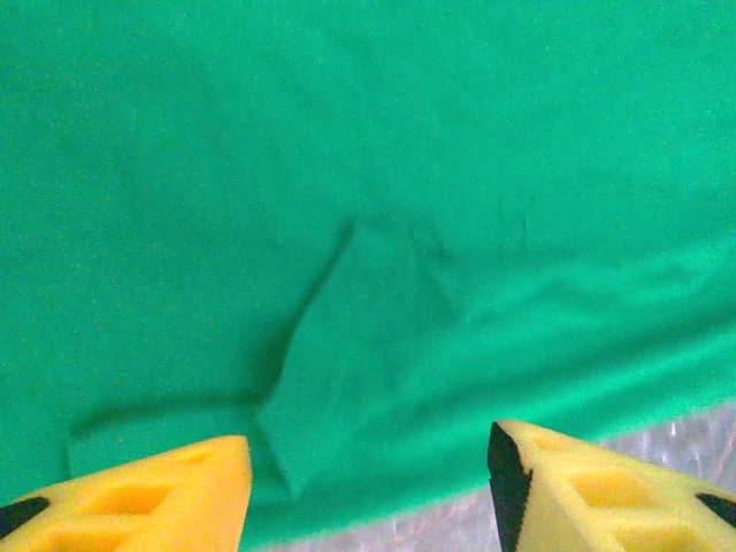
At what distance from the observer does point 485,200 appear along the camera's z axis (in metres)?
0.187

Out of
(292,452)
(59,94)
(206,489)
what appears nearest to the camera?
(206,489)

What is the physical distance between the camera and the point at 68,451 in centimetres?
15.5

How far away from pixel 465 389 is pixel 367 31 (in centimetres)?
15.0

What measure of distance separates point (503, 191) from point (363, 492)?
0.463 feet

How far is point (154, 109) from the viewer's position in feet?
0.485

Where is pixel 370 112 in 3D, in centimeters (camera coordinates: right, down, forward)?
(0.3, -6.1, 16.8)

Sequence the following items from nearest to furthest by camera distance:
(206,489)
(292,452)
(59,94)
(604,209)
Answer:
1. (206,489)
2. (59,94)
3. (292,452)
4. (604,209)

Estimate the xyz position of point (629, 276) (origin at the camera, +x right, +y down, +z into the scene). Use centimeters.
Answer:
(13.1, 0.0, 22.0)

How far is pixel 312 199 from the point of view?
0.551ft

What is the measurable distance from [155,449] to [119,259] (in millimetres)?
69

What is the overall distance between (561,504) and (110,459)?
0.512ft

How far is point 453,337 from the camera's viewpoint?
0.194 metres

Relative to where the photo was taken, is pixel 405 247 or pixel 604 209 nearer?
pixel 405 247

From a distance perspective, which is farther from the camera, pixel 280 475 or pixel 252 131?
pixel 280 475

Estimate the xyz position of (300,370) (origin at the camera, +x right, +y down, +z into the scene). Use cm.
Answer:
(-2.4, 3.6, 17.6)

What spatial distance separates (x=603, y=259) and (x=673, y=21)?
4.31 inches

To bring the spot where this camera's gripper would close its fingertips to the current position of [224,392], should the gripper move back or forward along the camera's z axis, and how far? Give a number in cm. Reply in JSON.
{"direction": "forward", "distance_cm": 7.4}

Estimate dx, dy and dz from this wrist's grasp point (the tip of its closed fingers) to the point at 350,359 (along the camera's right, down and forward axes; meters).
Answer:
(-0.006, -0.002, 0.088)

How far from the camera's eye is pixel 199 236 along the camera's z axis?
0.158 meters

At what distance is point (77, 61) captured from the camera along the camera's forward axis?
13.9 centimetres

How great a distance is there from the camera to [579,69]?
0.189 meters

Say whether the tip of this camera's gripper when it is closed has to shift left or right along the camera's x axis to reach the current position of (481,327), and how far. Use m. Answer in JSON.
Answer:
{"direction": "right", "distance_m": 0.051}

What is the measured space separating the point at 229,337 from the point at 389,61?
0.384 ft

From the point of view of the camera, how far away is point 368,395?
18.6 cm

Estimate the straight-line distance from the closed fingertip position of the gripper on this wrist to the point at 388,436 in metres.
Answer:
0.105

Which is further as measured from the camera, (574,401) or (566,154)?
(574,401)
